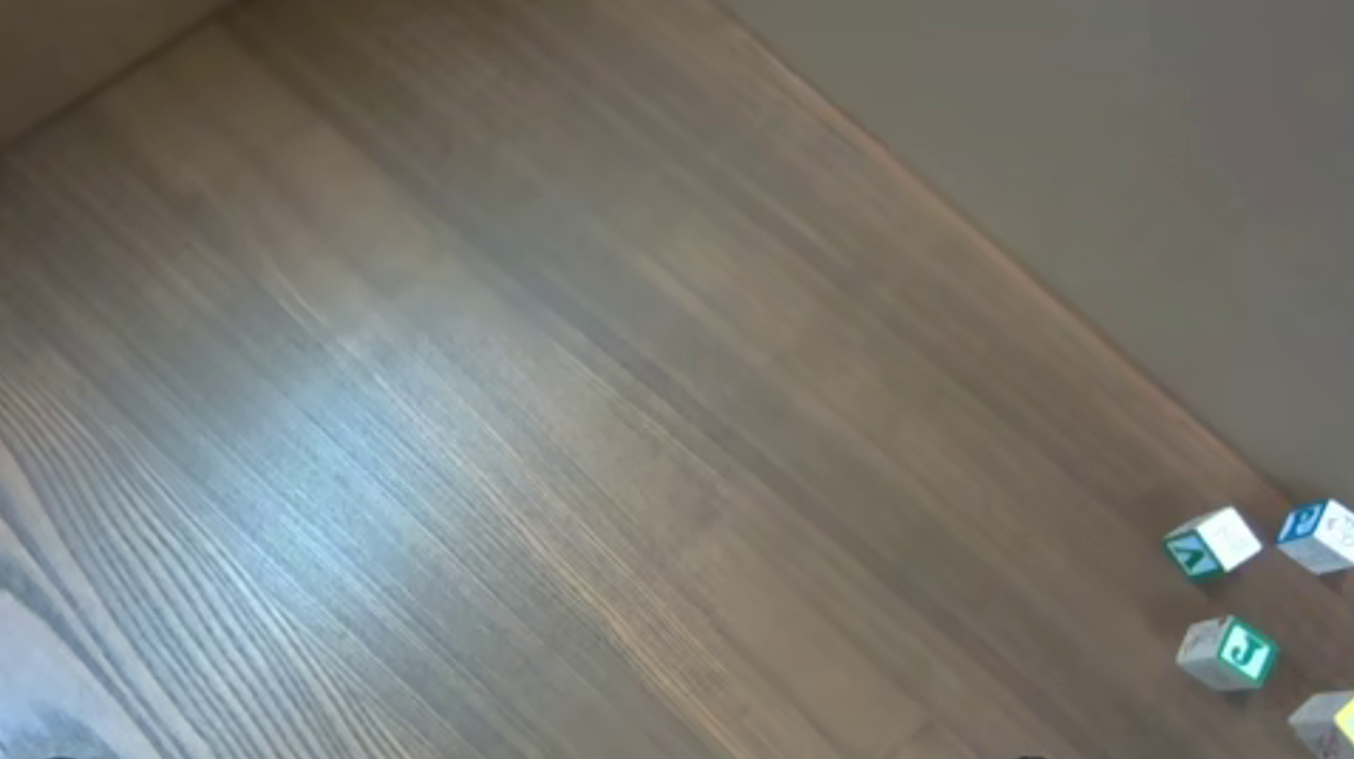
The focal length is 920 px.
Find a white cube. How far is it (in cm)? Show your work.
Position in the image: (1327, 536)
Opposite edges: (1306, 564), (1347, 507)
Apparent size = √((1347 − 1306)² + (564 − 507)²) = 70 px
True size ≈ 4.1 cm
Distance from the camera = focal length × true size ÷ apparent size = 920 × 4.1 ÷ 70 = 53.9 cm
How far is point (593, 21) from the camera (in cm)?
65.5
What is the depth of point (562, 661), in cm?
51.0
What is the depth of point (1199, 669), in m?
0.537
